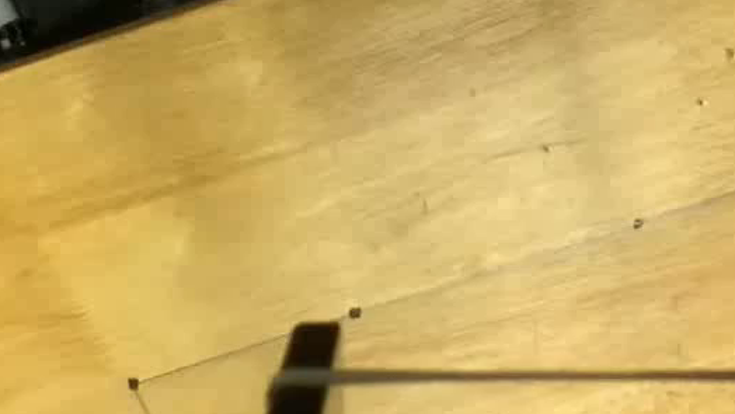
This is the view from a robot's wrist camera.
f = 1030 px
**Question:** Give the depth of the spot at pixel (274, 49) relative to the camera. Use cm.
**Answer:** 40.3 cm

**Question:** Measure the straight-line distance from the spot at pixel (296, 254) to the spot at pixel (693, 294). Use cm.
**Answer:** 17.6 cm

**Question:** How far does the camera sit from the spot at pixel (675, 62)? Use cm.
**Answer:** 40.9 cm

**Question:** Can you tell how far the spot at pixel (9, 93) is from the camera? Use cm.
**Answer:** 40.8 cm

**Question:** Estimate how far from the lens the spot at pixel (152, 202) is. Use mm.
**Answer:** 426 mm

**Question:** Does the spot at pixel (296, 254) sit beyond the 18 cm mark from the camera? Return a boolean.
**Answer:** true

